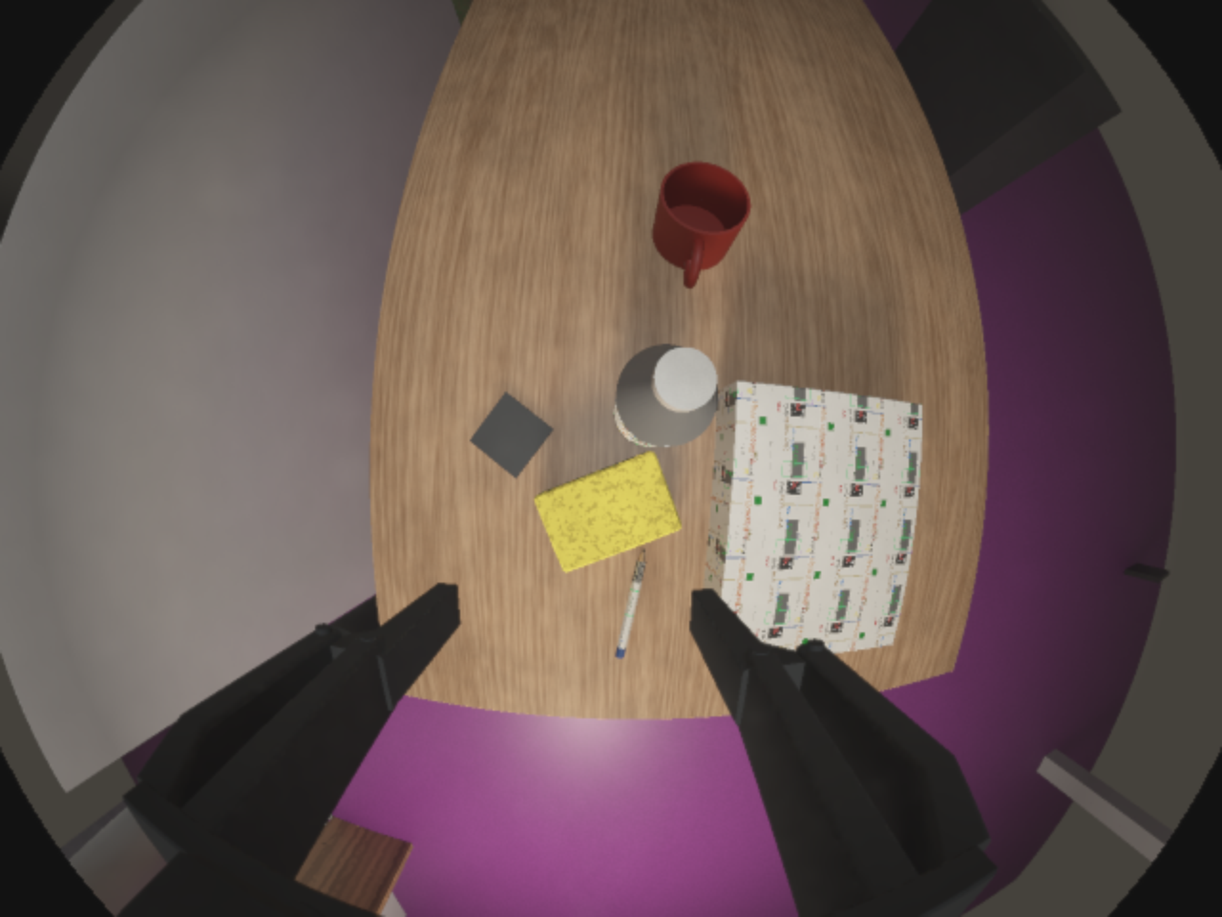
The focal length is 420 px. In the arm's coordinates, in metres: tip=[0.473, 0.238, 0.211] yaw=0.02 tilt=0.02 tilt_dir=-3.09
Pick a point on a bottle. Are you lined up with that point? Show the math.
Bottle: pixel (674, 388)
Going straight down, the gripper lands at: (595, 513)
Gap right in the picture: about 0.043 m
Gap up in the picture: about 0.086 m
Picture right, in the arm's axes = (cos(yaw), sin(yaw)) = (cos(0.02), sin(0.02)) = (1.000, 0.020)
Picture up, in the arm's axes = (-sin(yaw), cos(yaw)) = (-0.020, 1.000)
Move = gap right * picture right + gap up * picture up = 0.043 * (1.000, 0.020) + 0.086 * (-0.020, 1.000) = (0.041, 0.087) m
New position = tip + move = (0.473, 0.238) + (0.041, 0.087) = (0.514, 0.325) m
Length of the move = sqrt(0.041^2 + 0.087^2) = 0.096 m
Lined up (within 0.02 m)? 0.096 >= 0.02, so no
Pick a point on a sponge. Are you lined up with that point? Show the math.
Sponge: pixel (608, 511)
Going straight down, the gripper lands at: (595, 513)
Gap right in the picture: about 0.011 m
Gap up in the picture: about 0.003 m
Picture right, in the arm's axes = (cos(yaw), sin(yaw)) = (cos(0.02), sin(0.02)) = (1.000, 0.020)
Picture up, in the arm's axes = (-sin(yaw), cos(yaw)) = (-0.020, 1.000)
Move = gap right * picture right + gap up * picture up = 0.011 * (1.000, 0.020) + 0.003 * (-0.020, 1.000) = (0.011, 0.003) m
New position = tip + move = (0.473, 0.238) + (0.011, 0.003) = (0.484, 0.241) m
Length of the move = sqrt(0.011^2 + 0.003^2) = 0.011 m
Lined up (within 0.02 m)? 0.011 < 0.02, so yes
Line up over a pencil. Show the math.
Pencil: pixel (631, 604)
Going straight down, the gripper lands at: (595, 513)
Gap right in the picture: about 0.035 m
Gap up in the picture: about -0.095 m
Picture right, in the arm's axes = (cos(yaw), sin(yaw)) = (cos(0.02), sin(0.02)) = (1.000, 0.020)
Picture up, in the arm's axes = (-sin(yaw), cos(yaw)) = (-0.020, 1.000)
Move = gap right * picture right + gap up * picture up = 0.035 * (1.000, 0.020) + (-0.095) * (-0.020, 1.000) = (0.037, -0.094) m
New position = tip + move = (0.473, 0.238) + (0.037, -0.094) = (0.510, 0.144) m
Length of the move = sqrt(0.037^2 + (-0.094)^2) = 0.101 m
Lined up already (within 0.02 m)? 0.101 >= 0.02, so no
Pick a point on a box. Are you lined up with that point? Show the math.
Box: pixel (814, 512)
Going straight down, the gripper lands at: (595, 513)
Gap right in the picture: about 0.189 m
Gap up in the picture: about 0.005 m
Picture right, in the arm's axes = (cos(yaw), sin(yaw)) = (cos(0.02), sin(0.02)) = (1.000, 0.020)
Picture up, in the arm's axes = (-sin(yaw), cos(yaw)) = (-0.020, 1.000)
Move = gap right * picture right + gap up * picture up = 0.189 * (1.000, 0.020) + 0.005 * (-0.020, 1.000) = (0.189, 0.009) m
New position = tip + move = (0.473, 0.238) + (0.189, 0.009) = (0.662, 0.247) m
Length of the move = sqrt(0.189^2 + 0.009^2) = 0.189 m
Lined up (within 0.02 m)? 0.189 >= 0.02, so no
